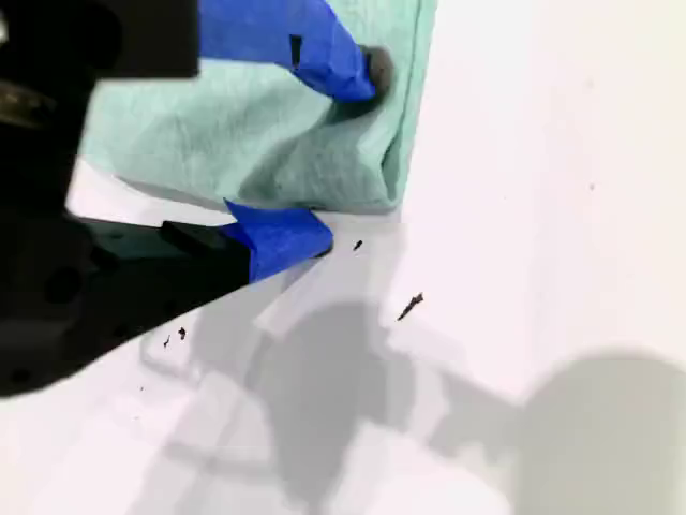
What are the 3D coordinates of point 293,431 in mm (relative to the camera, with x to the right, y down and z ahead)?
(-12, 37, 93)

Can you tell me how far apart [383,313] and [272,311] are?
0.094ft

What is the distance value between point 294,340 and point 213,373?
2.6 cm

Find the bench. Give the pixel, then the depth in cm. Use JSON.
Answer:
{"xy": [536, 161], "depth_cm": 7.1}

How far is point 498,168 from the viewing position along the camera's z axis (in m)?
0.073

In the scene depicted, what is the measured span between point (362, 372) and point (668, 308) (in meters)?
0.052

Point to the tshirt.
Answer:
(248, 141)

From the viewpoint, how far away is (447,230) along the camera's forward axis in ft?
0.254

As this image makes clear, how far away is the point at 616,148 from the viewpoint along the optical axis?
65 millimetres

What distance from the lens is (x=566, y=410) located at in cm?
6.5

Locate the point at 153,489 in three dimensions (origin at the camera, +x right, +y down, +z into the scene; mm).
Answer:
(-50, 59, 109)

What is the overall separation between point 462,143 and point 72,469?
0.144 m

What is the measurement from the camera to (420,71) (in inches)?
3.19

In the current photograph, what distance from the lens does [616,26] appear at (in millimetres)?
67

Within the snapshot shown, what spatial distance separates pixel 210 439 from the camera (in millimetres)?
103

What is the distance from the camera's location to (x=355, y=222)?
0.088 meters

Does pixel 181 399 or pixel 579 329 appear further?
pixel 181 399

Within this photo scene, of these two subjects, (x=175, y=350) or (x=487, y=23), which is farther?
(x=175, y=350)
